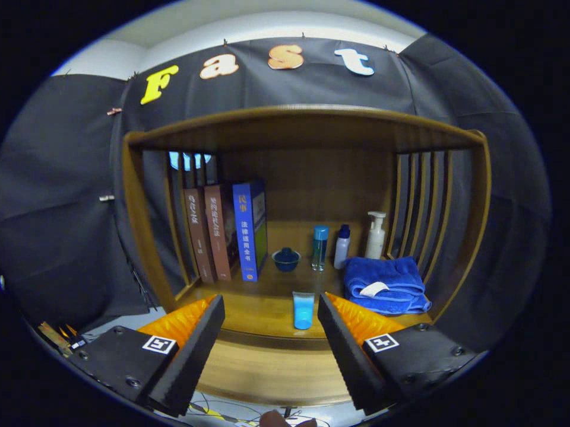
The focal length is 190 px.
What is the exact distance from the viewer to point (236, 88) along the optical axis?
775 millimetres

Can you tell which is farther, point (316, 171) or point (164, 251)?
point (164, 251)

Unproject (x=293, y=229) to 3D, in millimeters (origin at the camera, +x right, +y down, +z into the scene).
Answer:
(25, 55, 591)

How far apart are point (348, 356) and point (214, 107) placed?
109.3 cm

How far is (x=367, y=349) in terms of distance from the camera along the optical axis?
2.41 inches

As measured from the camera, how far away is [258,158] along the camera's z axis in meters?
0.557

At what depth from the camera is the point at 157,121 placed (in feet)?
2.768

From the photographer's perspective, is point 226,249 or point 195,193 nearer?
point 195,193

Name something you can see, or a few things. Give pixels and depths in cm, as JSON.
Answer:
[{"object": "small white bottle", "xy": [342, 246], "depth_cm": 48.7}, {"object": "folded blue towel", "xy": [386, 284], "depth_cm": 31.2}, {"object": "white pump bottle", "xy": [376, 235], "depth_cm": 46.4}, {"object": "countertop", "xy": [256, 311], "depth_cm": 34.1}, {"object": "small blue tube", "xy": [303, 309], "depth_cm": 31.3}, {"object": "dark blue bowl", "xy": [286, 259], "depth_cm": 48.8}]

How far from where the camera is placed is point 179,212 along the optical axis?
1.295ft

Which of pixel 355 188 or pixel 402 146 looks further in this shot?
pixel 355 188

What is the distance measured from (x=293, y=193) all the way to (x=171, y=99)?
3.296 feet

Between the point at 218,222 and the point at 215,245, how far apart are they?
0.069 m

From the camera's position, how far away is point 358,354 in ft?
0.196

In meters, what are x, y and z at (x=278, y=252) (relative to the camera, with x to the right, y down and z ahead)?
(-0.016, 0.121, 0.518)

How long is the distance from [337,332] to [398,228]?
1.725 ft

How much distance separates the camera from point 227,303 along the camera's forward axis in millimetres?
363

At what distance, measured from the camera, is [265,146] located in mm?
472
